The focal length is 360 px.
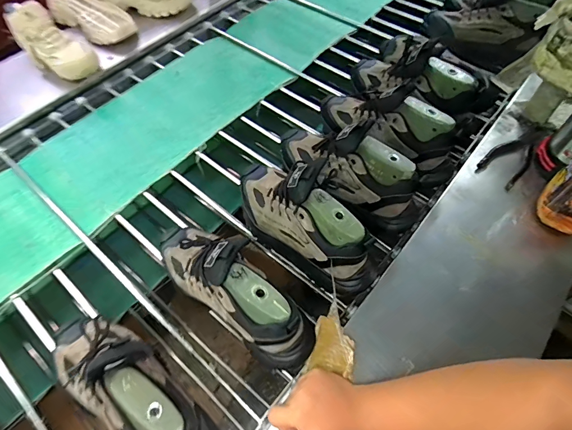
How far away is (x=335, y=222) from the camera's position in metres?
0.514

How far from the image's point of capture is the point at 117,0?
41.22 inches

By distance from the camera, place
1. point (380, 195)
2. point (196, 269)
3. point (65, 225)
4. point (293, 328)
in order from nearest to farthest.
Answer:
point (293, 328) → point (196, 269) → point (380, 195) → point (65, 225)

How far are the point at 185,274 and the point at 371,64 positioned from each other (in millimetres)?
637

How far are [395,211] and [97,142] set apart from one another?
26.39 inches

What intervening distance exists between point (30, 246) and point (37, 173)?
0.192 m

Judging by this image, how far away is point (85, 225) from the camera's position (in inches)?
27.44

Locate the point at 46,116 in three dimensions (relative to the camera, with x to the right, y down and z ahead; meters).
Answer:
(-0.590, -0.242, 0.878)

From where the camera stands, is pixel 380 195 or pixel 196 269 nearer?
pixel 196 269

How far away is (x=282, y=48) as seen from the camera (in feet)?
3.444

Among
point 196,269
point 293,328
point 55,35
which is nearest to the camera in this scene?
point 293,328

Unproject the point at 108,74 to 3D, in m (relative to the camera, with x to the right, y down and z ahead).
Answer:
(-0.477, -0.379, 0.956)

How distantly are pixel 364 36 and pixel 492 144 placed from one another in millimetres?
564

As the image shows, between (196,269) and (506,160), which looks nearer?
(196,269)

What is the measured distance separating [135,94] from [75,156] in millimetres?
233

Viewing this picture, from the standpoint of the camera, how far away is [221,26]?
1.116m

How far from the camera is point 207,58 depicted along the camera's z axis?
98.7 centimetres

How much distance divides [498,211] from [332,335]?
15.52 inches

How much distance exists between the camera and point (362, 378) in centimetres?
50.0

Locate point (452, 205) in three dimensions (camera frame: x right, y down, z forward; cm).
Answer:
(30.5, -1.8, 65.0)

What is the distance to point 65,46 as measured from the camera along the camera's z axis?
853 millimetres

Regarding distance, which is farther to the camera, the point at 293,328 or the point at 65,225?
the point at 65,225

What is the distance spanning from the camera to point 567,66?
0.623 meters
